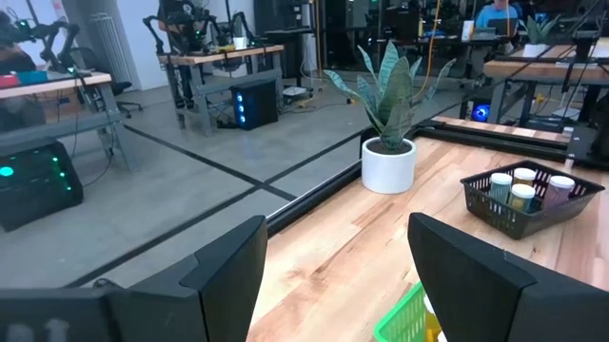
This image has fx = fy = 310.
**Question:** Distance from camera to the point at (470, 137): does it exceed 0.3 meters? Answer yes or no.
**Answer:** Yes

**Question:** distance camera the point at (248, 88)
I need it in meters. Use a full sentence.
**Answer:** Looking through the camera, the point at (248, 88) is about 3.15 meters away.

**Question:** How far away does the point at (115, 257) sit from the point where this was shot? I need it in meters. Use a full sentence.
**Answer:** Seen from the camera, the point at (115, 257) lies at a depth of 1.57 meters.

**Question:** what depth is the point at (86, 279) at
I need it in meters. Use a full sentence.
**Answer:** The estimated depth of the point at (86, 279) from the camera is 1.45 meters.

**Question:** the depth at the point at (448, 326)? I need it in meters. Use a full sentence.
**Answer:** Relative to the camera, the point at (448, 326) sits at a depth of 0.08 meters.

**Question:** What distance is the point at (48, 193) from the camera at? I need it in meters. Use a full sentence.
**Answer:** The point at (48, 193) lies at roughly 1.93 meters from the camera.

